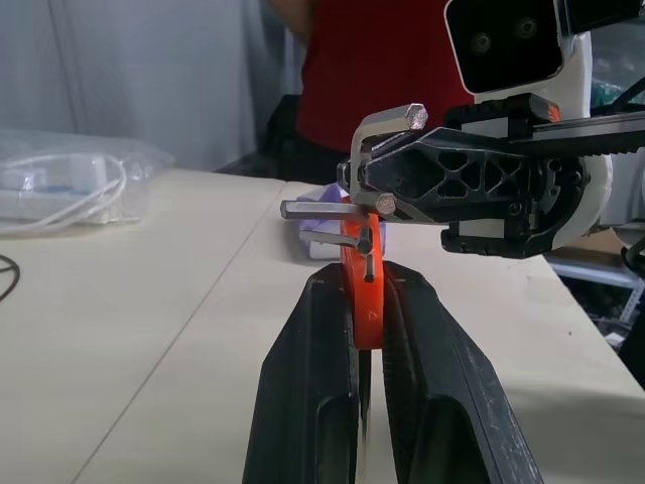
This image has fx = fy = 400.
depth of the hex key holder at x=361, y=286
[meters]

0.082 m

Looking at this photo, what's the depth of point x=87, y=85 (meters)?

0.917 m

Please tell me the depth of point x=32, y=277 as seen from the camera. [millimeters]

391 mm

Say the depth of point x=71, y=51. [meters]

0.864 m

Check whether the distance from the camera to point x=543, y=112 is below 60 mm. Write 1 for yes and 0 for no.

0

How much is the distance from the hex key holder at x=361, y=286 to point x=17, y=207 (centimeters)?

53.8 cm

